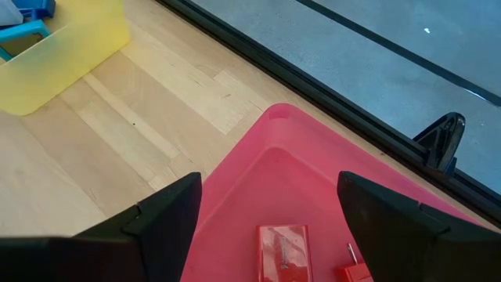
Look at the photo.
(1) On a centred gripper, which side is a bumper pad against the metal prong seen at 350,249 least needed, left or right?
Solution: left
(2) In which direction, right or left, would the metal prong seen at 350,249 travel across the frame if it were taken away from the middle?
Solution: right
